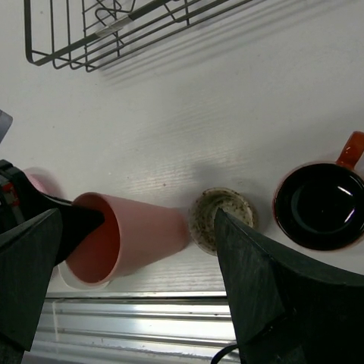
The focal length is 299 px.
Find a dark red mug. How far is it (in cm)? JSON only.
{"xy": [324, 203], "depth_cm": 28.1}
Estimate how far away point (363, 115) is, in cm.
28.2
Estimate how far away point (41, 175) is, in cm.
53.4
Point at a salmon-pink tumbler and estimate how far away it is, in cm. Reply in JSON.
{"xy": [137, 231], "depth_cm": 27.7}
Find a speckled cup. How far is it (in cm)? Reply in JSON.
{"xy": [204, 217], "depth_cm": 34.8}
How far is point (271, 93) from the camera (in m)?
0.33
